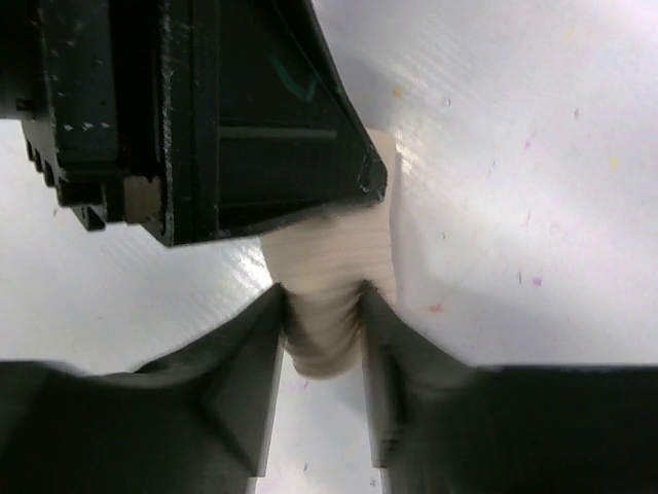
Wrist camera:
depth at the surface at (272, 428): 7.4 inches
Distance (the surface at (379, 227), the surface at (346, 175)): 1.2 inches
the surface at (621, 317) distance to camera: 6.1 inches
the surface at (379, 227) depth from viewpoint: 6.0 inches
